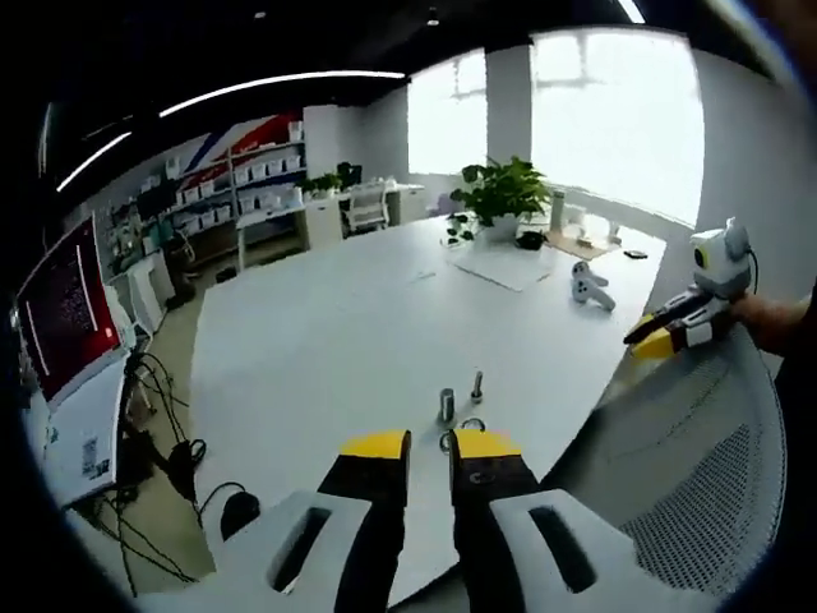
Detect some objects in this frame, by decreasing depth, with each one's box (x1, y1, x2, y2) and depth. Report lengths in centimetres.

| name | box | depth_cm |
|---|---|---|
| white office chair | [346, 184, 389, 235] | 293.5 |
| green potted plant | [297, 172, 342, 199] | 292.2 |
| green potted plant | [451, 156, 550, 240] | 95.6 |
| white paper sheet | [448, 236, 553, 292] | 84.8 |
| white game controller | [572, 262, 617, 310] | 62.0 |
| metal cylinder | [438, 388, 454, 424] | 35.8 |

